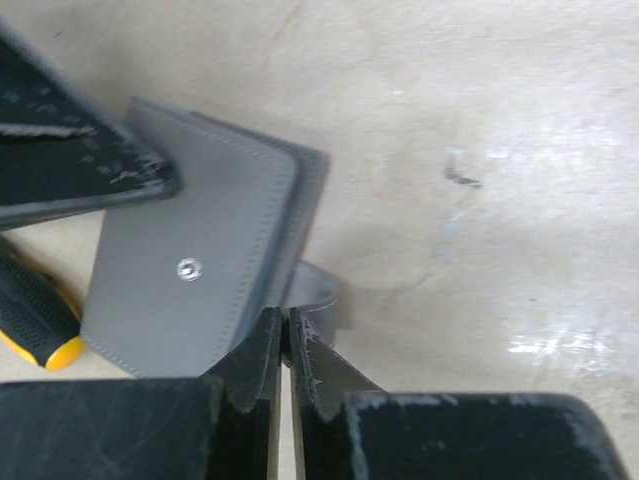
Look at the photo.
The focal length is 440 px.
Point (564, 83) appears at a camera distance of 14.1 centimetres.
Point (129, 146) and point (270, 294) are 7.3 centimetres apart.
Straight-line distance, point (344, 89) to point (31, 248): 16.4 centimetres.
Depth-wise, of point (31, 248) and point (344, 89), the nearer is point (344, 89).
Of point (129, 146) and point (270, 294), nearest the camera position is point (129, 146).
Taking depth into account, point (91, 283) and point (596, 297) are 19.0 centimetres apart.
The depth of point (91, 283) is 17.5 centimetres.
